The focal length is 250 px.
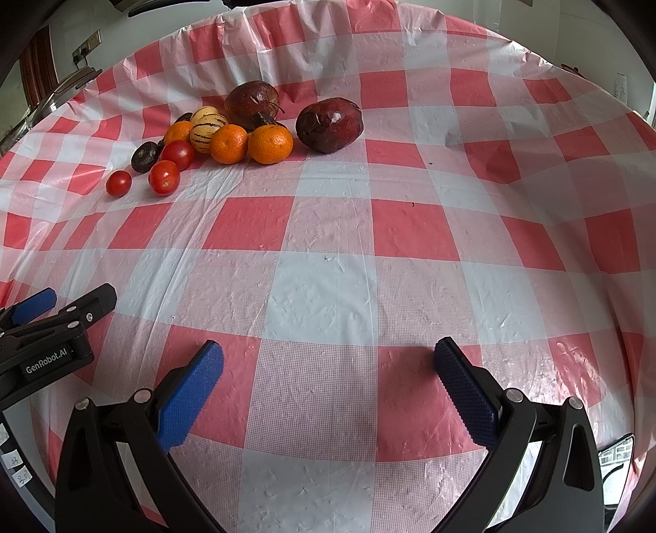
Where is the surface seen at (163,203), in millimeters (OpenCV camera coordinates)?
(-155, -64, 193)

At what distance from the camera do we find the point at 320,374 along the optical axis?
110mm

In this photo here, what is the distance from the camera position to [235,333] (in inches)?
4.80

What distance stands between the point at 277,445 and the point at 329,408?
29mm

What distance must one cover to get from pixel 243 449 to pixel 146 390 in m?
0.05

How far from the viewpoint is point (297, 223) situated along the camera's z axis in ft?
0.55

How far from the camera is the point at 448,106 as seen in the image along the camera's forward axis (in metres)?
0.23

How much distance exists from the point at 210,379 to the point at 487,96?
1.225 ft

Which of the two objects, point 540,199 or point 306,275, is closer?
point 306,275

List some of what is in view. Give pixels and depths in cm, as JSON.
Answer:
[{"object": "dark red fruit", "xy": [330, 124], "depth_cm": 19.5}]

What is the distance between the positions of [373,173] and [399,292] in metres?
0.12

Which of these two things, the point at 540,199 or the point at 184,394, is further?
the point at 540,199

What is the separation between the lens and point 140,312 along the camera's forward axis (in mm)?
128

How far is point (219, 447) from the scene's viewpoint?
0.285ft

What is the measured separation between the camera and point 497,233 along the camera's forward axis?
163 mm

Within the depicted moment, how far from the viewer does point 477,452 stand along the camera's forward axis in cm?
8.1

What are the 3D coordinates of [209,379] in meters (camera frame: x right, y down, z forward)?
(-0.052, 0.046, 0.094)

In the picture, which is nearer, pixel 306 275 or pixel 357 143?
pixel 306 275
